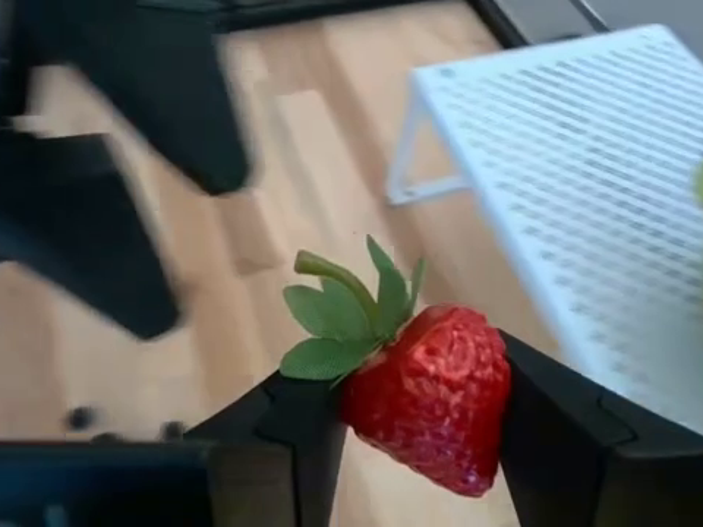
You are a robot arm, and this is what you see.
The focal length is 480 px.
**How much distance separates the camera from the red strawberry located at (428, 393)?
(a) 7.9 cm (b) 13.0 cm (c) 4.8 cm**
a

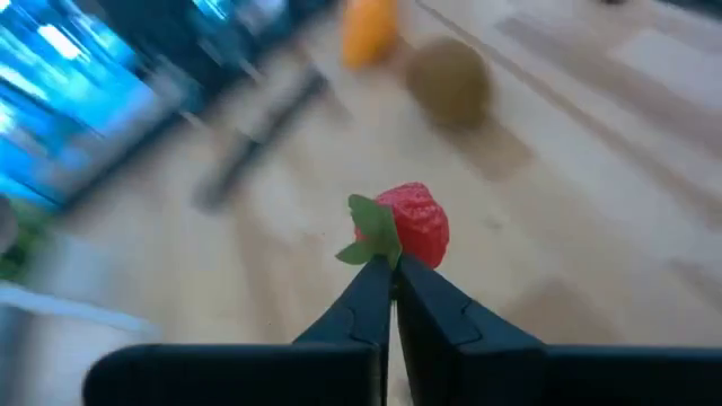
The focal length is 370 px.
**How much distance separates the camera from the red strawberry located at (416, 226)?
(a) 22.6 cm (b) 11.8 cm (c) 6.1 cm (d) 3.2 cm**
b

